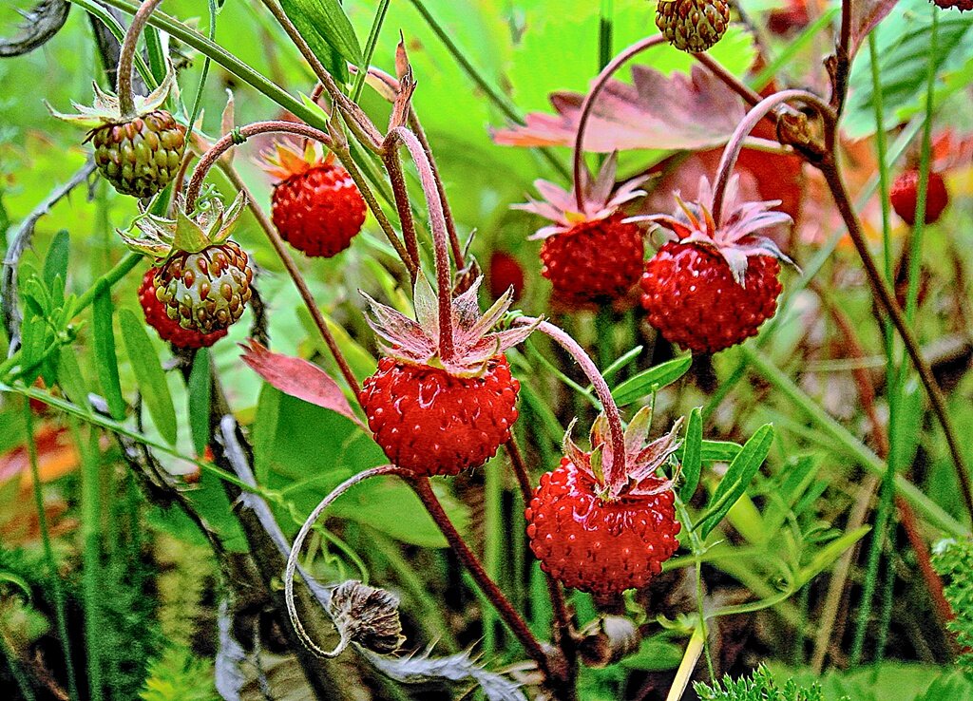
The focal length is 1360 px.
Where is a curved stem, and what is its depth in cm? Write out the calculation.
Location: (295, 280)
Edge pixels: (224, 161), (360, 405)
Size in pixels = sqrt((360 - 224)^2 + (405 - 161)^2) = 279 px
Real size: about 2.7 cm
Distance from the camera = focal length * real size / size in pixels = 1360 * 2.7 / 279 = 13.2 cm
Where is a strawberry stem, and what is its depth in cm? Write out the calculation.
Location: (437, 234)
Edge pixels: (404, 126), (450, 358)
Size in pixels = sqrt((450 - 404)^2 + (358 - 126)^2) = 237 px
Real size: about 1.8 cm
Distance from the camera = focal length * real size / size in pixels = 1360 * 1.8 / 237 = 10.3 cm
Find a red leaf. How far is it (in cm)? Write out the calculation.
Location: (638, 116)
Edge pixels: (493, 133), (740, 104)
Size in pixels = sqrt((740 - 493)^2 + (133 - 104)^2) = 249 px
Real size: about 3.0 cm
Distance from the camera = focal length * real size / size in pixels = 1360 * 3.0 / 249 = 16.4 cm
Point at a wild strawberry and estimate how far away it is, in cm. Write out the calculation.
Location: (441, 386)
Edge pixels: (429, 473), (478, 279)
Size in pixels = sqrt((478 - 429)^2 + (473 - 279)^2) = 200 px
Real size: about 1.6 cm
Distance from the camera = focal length * real size / size in pixels = 1360 * 1.6 / 200 = 10.9 cm
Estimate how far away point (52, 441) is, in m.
0.187
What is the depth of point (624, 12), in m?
0.182
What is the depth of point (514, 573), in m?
0.176
